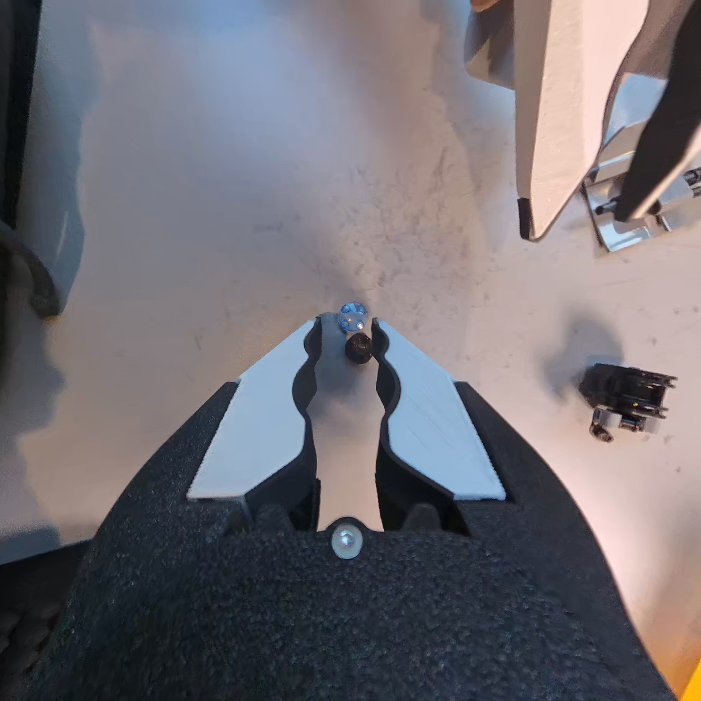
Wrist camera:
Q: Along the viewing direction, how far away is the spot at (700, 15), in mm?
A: From where the picture was taken, the spot at (700, 15) is about 79 mm away.
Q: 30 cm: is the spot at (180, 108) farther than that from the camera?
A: no
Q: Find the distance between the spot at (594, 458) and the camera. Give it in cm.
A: The spot at (594, 458) sits 16.7 cm from the camera.
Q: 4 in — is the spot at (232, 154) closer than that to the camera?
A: no
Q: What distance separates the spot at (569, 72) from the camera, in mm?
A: Seen from the camera, the spot at (569, 72) lies at a depth of 70 mm.
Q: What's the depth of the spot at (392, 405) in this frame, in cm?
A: The depth of the spot at (392, 405) is 9.6 cm.
